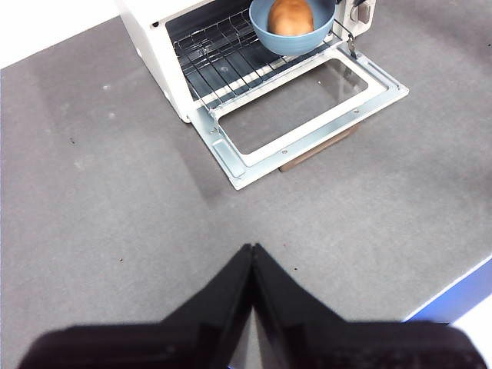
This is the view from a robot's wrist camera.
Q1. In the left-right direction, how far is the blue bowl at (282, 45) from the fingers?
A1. From here, 4.2 centimeters to the right.

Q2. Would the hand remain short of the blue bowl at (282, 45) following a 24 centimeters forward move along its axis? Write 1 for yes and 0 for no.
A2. 1

